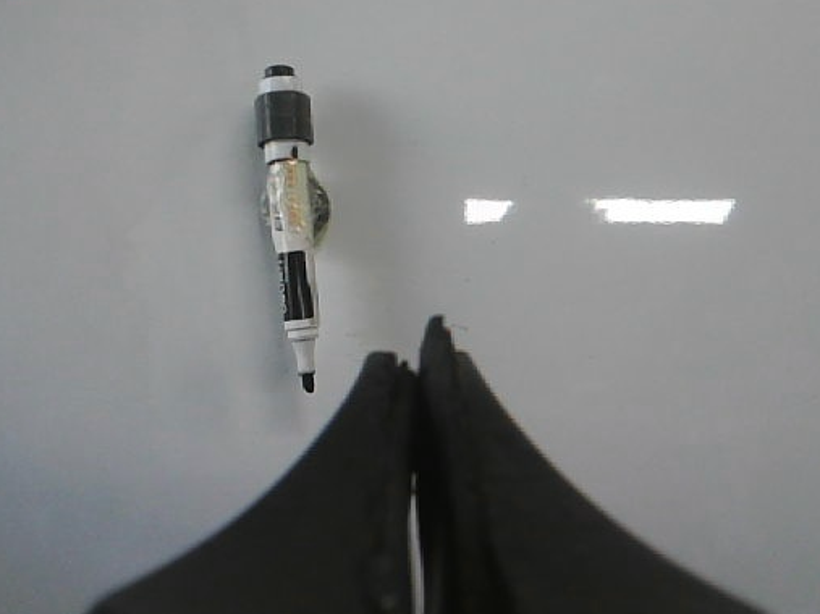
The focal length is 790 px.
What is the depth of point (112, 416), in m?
0.353
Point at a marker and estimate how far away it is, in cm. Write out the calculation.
Location: (282, 113)
Opposite edges: (279, 64), (306, 390)
Size in pixels = sqrt((306 - 279)^2 + (390 - 64)^2) = 327 px
Real size: about 13.9 cm
Depth = focal length * real size / size in pixels = 790 * 13.9 / 327 = 33.6 cm
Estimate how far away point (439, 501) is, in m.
0.097
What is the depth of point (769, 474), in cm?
34.8
